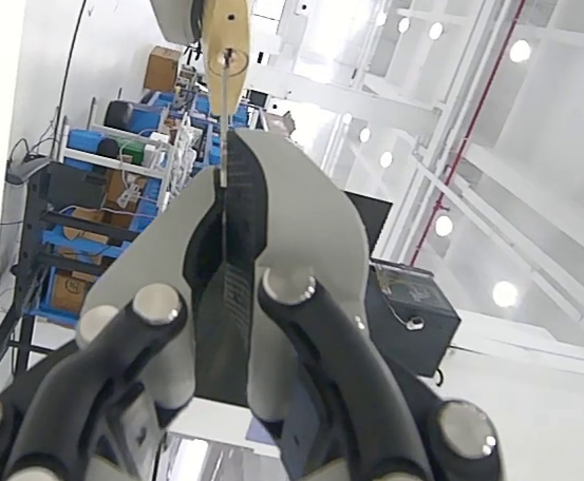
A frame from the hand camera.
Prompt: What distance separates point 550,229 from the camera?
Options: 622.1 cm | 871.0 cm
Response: 622.1 cm

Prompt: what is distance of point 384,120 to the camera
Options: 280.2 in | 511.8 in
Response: 280.2 in

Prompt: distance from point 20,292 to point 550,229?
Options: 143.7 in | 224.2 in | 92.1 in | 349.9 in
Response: 224.2 in

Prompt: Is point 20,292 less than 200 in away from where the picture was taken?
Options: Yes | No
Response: Yes

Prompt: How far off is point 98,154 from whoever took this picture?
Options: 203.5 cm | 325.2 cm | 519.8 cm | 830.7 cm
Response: 325.2 cm

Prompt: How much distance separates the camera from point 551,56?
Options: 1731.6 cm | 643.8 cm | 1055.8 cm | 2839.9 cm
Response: 643.8 cm

